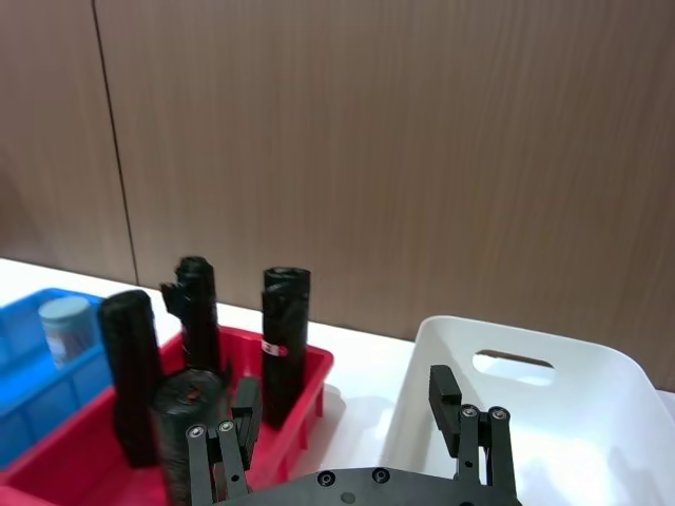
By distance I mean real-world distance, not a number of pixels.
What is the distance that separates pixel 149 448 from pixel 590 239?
19.96 inches

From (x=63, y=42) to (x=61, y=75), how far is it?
4.6 cm

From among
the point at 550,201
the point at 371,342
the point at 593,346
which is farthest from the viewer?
the point at 371,342

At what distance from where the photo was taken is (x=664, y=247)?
453 millimetres

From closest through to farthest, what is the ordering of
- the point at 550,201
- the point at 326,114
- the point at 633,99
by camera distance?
the point at 633,99 → the point at 550,201 → the point at 326,114

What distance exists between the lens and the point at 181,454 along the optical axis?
229 mm

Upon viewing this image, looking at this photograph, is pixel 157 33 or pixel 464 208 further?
pixel 157 33

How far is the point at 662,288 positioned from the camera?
46.8 cm

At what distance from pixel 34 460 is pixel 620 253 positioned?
1.932 feet

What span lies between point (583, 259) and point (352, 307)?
300 mm

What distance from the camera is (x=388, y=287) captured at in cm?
57.4

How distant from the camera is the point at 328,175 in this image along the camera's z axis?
0.543m

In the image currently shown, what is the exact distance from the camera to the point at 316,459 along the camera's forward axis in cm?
39.8

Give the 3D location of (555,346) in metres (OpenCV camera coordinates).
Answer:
(0.211, 0.089, 0.397)

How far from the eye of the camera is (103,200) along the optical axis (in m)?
0.668

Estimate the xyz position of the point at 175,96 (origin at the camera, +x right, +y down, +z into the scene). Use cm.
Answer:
(-22.0, -21.7, 56.9)

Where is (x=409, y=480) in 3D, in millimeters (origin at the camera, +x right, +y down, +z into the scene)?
(20, 60, 109)

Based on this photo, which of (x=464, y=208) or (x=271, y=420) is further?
(x=464, y=208)

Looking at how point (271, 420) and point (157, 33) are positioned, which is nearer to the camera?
point (271, 420)

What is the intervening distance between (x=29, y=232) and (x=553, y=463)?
87.2 centimetres

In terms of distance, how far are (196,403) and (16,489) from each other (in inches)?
6.60

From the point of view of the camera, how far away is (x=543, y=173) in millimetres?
464

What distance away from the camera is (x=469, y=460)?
12.1 cm
